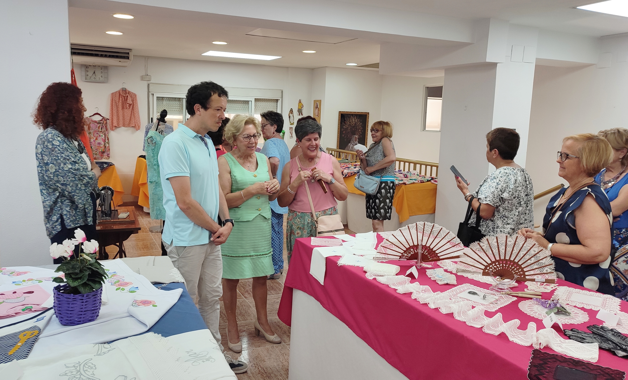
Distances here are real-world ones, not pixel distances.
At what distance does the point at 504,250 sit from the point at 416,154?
813 centimetres

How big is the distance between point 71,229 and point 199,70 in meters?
7.03

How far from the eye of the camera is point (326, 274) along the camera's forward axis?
7.28ft

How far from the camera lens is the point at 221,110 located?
2.35 metres

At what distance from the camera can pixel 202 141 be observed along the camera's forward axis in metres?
2.35

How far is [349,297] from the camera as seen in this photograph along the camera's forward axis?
79.8 inches

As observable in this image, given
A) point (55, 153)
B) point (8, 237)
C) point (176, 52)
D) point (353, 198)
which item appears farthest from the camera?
point (176, 52)

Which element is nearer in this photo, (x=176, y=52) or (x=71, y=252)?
(x=71, y=252)

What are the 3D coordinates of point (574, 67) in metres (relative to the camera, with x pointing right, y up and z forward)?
(3.46, 1.63, 5.78)

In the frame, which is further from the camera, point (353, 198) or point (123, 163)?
point (123, 163)

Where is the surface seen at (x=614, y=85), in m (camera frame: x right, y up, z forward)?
(3.69, 1.29, 5.34)

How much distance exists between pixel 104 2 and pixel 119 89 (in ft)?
18.7

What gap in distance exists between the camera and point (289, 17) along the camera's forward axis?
3.72 m

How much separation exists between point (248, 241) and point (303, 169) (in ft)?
1.99

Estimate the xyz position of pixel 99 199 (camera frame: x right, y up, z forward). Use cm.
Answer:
(-168, -8, 340)

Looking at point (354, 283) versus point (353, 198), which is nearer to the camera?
point (354, 283)

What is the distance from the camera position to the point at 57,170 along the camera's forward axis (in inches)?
99.0

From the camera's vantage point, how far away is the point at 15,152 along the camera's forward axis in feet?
9.55

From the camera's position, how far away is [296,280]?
253cm

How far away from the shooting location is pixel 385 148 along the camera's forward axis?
5117 millimetres

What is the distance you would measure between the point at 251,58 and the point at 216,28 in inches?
125

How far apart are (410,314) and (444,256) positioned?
1.84 feet

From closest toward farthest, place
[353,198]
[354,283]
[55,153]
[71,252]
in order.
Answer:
[71,252]
[354,283]
[55,153]
[353,198]
